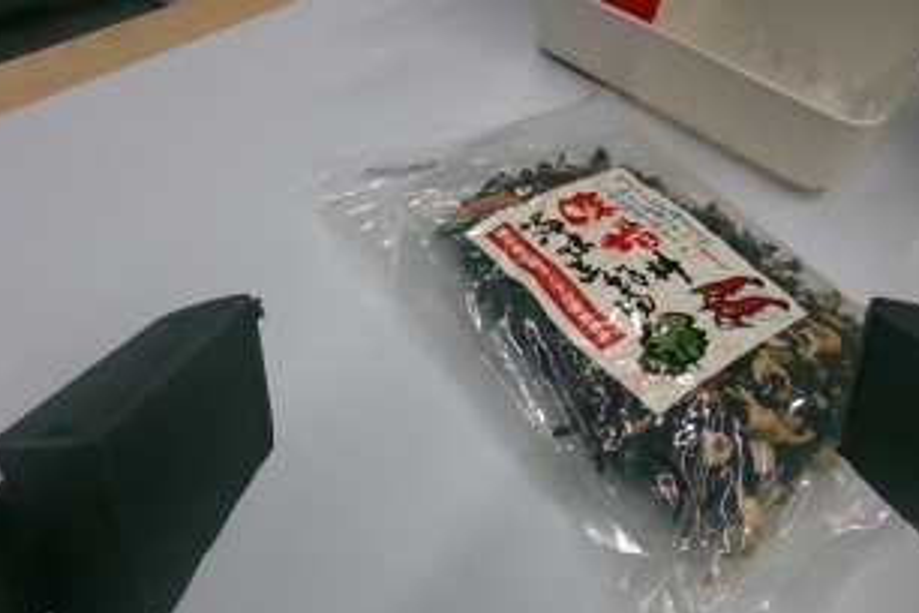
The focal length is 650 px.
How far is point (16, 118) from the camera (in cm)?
32.1
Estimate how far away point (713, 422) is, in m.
0.24
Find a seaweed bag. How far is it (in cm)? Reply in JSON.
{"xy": [665, 335], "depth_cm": 26.0}
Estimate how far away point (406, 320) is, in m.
0.28
